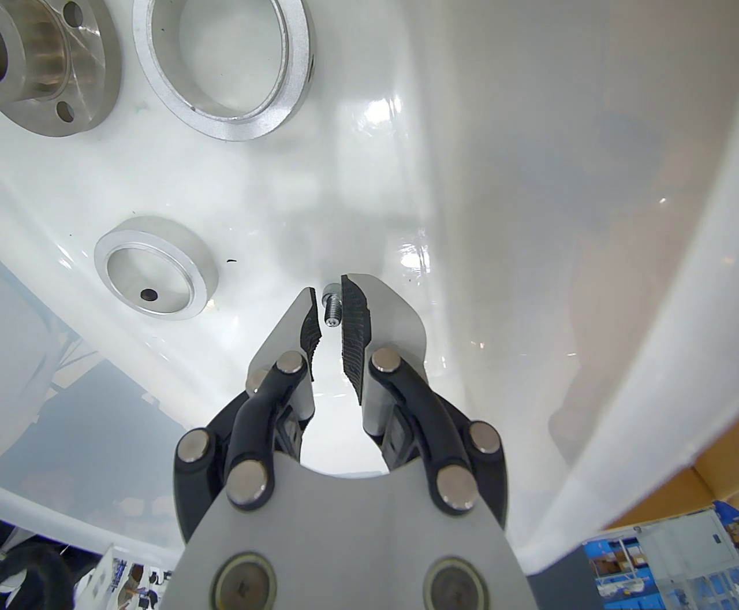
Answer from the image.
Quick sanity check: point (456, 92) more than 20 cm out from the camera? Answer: No
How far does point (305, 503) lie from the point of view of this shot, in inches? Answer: 2.2 in.
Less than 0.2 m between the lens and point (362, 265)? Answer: Yes
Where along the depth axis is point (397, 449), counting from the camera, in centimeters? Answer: Roughly 8.1 cm.
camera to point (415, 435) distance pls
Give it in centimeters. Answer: It's 6.9 cm away.
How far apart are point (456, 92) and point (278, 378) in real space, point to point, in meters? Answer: The distance is about 0.104 m.
